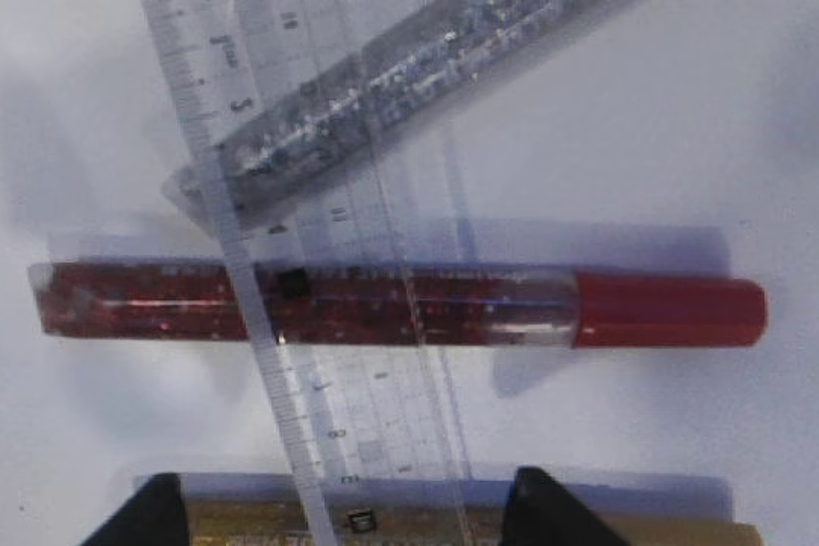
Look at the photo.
### The gold glitter glue pen near x=467, y=543 — how far ahead of the fingertips along the approach axis?
About 2.1 cm.

### how far should the hand go to the side and up or down to be in front of the silver glitter glue pen near x=392, y=84
Right: 0.9 cm / up: 6.0 cm.

### Does the ray from the fingers go within 4 cm of the red glitter glue pen near x=392, y=304? (Y/N)
Y.

### Homework: in the wrist camera image, how far above or below the gripper axis is the gold glitter glue pen near x=467, y=543?
Down: 2.9 cm.

### How far in the gripper's pointing direction does the silver glitter glue pen near x=392, y=84 lie beyond the fingertips?
About 2.5 cm.

### Operator question: is the gold glitter glue pen near x=467, y=543 on the right of the gripper? (Y/N)
Y.

### what depth is the red glitter glue pen near x=392, y=304 at
About 13.3 cm.

